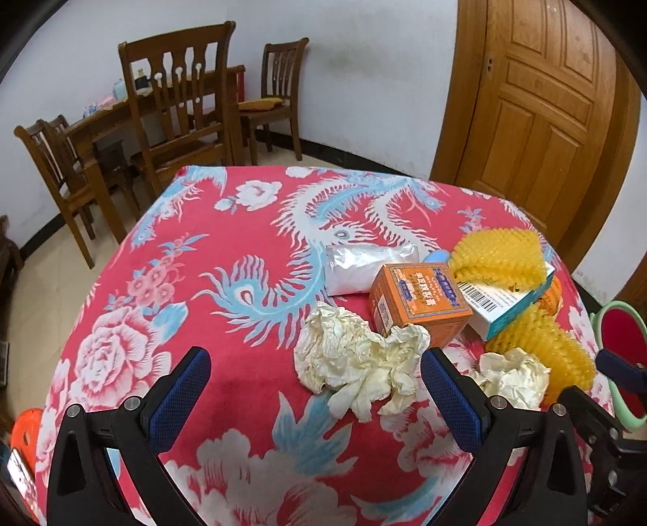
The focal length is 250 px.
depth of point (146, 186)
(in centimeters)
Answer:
103.4 centimeters
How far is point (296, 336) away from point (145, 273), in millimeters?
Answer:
160 millimeters
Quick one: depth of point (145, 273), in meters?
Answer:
0.199 meters
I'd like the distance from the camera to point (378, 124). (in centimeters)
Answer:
122.3 centimeters
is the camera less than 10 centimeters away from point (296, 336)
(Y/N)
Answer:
N
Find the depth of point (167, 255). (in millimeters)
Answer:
215 millimeters
